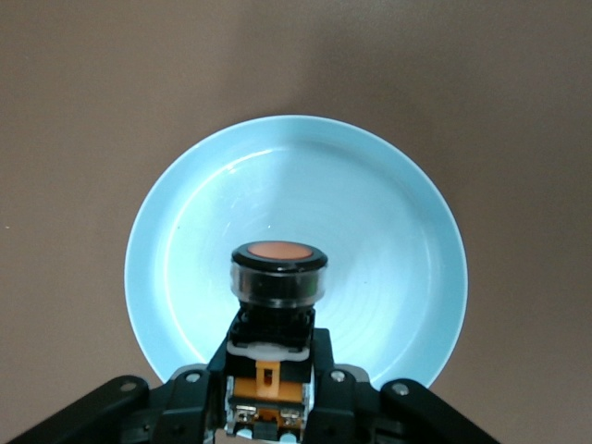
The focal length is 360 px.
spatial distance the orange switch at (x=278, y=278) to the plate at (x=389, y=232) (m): 0.104
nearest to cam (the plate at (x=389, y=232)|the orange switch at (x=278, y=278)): orange switch
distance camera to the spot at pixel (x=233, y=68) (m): 0.196
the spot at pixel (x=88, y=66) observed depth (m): 0.199
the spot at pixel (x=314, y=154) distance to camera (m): 0.193
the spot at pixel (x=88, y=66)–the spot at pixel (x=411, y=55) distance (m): 0.178
